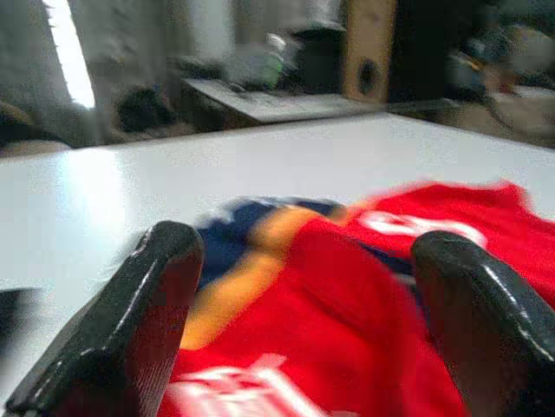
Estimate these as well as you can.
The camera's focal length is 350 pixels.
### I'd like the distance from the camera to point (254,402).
Approximately 15.7 centimetres.

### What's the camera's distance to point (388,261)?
20.4 centimetres from the camera.

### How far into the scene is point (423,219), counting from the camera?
Point (423,219) sits about 28.8 centimetres away.

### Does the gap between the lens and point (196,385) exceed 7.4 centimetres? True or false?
True

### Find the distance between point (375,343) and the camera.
17.4 centimetres, roughly.

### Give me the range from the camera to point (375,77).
I'd say 108.8 centimetres.

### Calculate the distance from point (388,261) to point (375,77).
My estimate is 101.5 centimetres.

